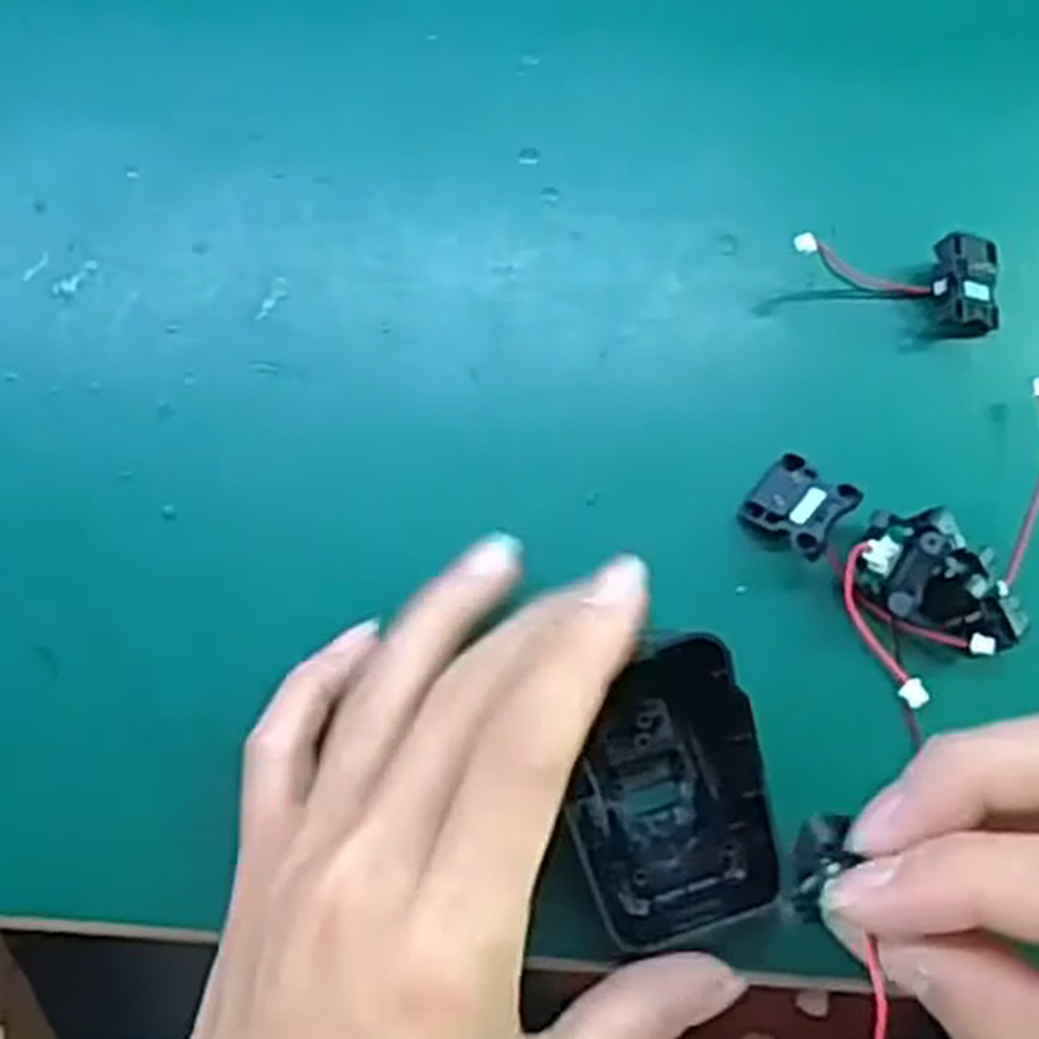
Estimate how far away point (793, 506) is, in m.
0.28
